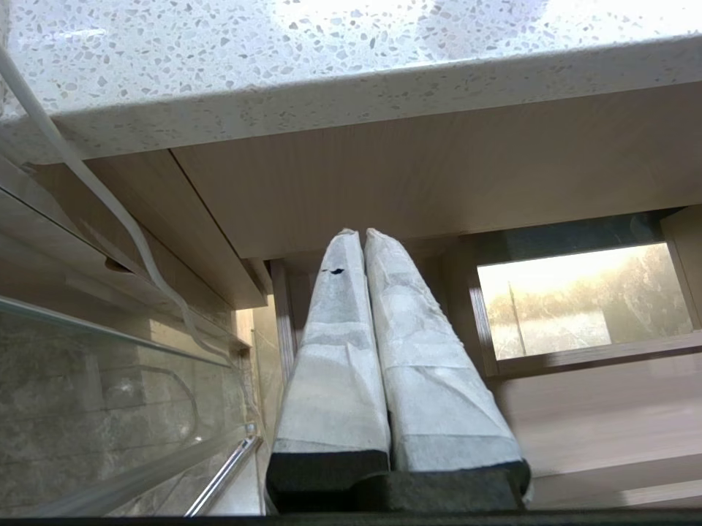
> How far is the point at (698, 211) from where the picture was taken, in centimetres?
78.2 centimetres
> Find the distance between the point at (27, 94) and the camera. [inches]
7.1 inches
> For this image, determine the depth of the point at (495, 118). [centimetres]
31.3 centimetres
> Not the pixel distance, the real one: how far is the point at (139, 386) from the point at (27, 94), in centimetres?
32.2 centimetres
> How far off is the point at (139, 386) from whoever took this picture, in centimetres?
43.5 centimetres
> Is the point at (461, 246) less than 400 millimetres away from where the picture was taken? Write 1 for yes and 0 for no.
0
